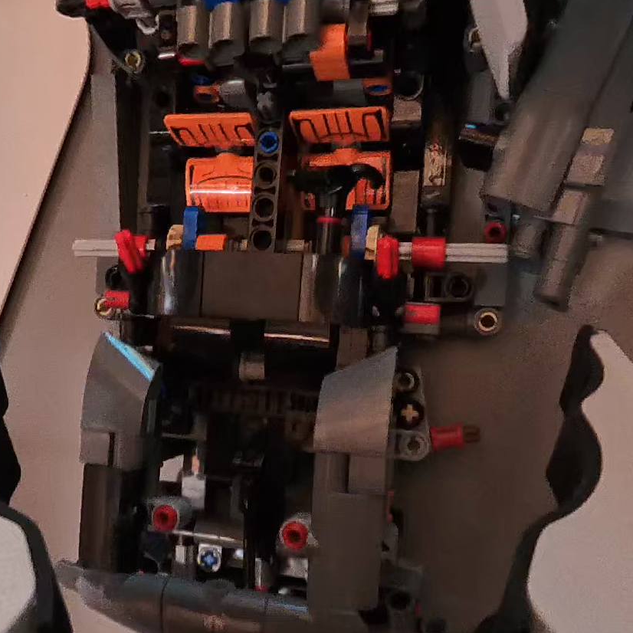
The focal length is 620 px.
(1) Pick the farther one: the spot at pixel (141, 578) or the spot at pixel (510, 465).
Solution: The spot at pixel (510, 465) is the farther one.
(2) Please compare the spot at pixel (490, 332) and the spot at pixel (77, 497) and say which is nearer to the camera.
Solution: The spot at pixel (490, 332) is closer to the camera.
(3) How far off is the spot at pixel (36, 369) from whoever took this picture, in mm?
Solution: I'd say 204 mm.
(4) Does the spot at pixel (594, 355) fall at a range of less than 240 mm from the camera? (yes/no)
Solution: Yes.
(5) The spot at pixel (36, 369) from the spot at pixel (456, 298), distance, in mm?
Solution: It's about 139 mm.
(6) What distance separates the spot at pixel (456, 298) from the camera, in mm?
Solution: Approximately 160 mm.
